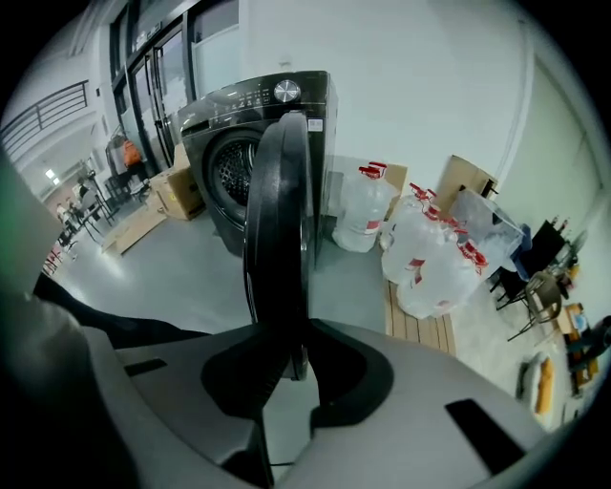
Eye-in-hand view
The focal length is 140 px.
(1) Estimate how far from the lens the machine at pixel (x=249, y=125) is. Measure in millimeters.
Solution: 324
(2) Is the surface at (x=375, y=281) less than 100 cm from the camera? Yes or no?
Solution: Yes.
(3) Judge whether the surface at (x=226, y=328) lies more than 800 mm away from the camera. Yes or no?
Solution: No.
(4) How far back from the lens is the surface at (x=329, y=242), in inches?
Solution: 37.0
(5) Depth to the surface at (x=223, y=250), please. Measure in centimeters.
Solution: 90.0
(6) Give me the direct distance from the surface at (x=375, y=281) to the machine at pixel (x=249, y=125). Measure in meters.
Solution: 0.889
